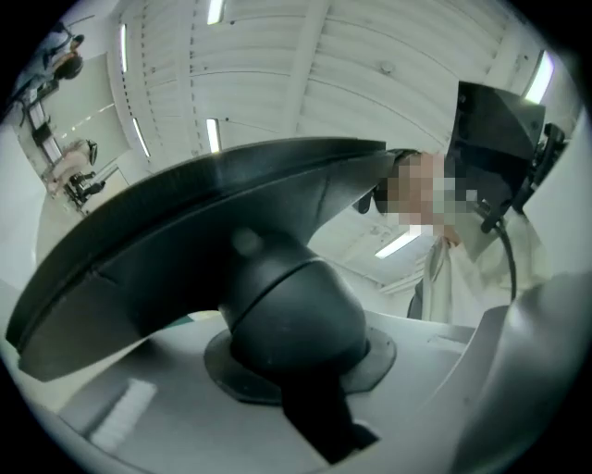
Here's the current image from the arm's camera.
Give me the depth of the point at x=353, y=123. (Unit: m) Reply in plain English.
Estimated at 1.23 meters.
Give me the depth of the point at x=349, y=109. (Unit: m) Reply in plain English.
Estimated at 1.14 meters.
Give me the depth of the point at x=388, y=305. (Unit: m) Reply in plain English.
Estimated at 3.14 meters.
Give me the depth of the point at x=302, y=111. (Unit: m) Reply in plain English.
Estimated at 1.32 meters.
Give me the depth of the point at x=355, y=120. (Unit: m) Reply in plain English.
Estimated at 1.20 meters.
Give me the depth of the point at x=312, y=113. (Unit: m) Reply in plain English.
Estimated at 1.31 meters.
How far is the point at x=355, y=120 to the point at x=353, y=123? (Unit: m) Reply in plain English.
I get 0.04 meters.
